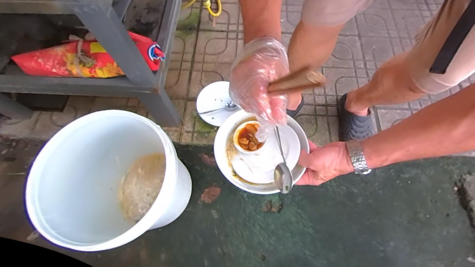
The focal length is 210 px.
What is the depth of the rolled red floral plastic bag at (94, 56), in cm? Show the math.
Edges: (13, 59), (164, 53)
Real size ~ 43.3 cm
Apparent size = sqrt((164 - 13)**2 + (59 - 53)**2) = 151 px
Distance = focal length * real size / apparent size = 210 * 43.3 / 151 = 60.2 cm
